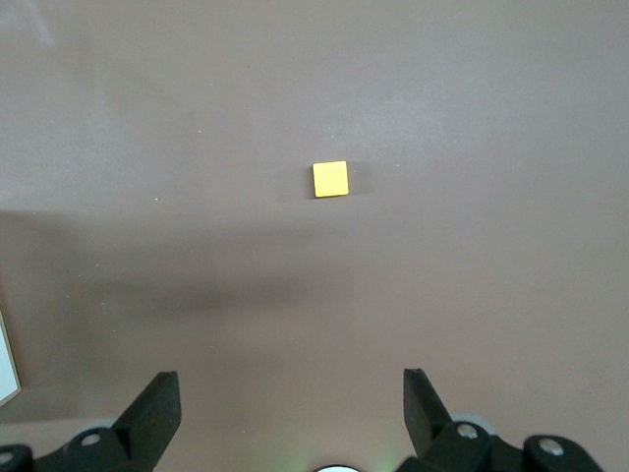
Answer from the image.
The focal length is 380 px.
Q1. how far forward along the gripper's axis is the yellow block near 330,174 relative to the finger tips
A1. Approximately 43.1 cm.

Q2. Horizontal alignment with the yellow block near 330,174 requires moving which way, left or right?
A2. The answer is right.

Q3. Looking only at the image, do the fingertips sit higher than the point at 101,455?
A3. Yes.

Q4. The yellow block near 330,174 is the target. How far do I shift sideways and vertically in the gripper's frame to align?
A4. Move 3.6 cm to the right and 10.6 cm up.

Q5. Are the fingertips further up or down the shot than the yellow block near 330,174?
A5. The fingertips are further down in the shot.

